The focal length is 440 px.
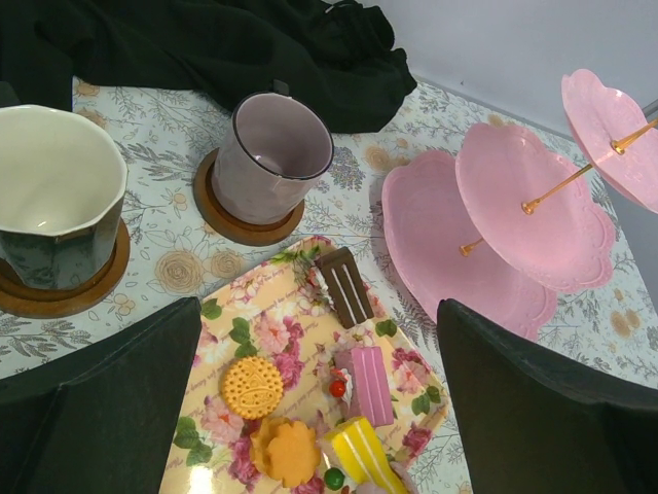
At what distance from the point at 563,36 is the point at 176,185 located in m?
0.609

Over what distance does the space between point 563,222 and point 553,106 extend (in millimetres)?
419

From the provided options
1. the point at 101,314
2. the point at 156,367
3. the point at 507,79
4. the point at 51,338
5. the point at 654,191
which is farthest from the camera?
the point at 507,79

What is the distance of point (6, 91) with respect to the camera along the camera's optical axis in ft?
0.831

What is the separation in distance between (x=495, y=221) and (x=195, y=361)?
0.975 feet

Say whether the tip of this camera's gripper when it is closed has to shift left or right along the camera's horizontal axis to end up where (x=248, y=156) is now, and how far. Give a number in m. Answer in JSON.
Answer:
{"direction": "left", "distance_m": 0.058}

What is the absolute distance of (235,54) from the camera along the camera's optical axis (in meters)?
0.461

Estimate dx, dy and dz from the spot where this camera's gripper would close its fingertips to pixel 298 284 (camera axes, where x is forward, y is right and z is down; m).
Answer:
(0.263, -0.025, 0.015)

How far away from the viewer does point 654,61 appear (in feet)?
2.335

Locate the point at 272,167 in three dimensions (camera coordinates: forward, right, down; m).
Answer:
(0.438, -0.056, -0.079)

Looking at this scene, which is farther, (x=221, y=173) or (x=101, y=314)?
(x=221, y=173)

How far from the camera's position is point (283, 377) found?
36.3 centimetres

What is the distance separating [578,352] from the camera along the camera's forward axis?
56.2cm

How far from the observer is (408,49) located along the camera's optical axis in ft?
2.173

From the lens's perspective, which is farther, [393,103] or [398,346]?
[393,103]

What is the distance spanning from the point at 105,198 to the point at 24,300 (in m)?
0.098

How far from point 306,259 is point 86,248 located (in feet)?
0.692

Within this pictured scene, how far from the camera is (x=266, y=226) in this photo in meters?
0.413

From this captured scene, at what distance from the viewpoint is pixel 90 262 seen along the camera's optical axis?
0.922 ft

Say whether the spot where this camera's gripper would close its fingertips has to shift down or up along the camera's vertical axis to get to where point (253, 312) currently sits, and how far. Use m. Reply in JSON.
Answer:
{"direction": "down", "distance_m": 0.036}

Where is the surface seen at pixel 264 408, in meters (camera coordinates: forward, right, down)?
(0.334, -0.049, 0.122)

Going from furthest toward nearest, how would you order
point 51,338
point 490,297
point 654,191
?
point 490,297, point 654,191, point 51,338

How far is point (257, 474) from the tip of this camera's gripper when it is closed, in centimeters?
23.3

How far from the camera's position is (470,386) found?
117 millimetres

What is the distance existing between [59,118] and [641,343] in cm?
75.0

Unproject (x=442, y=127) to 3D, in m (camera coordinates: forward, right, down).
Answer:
(0.649, 0.166, -0.175)
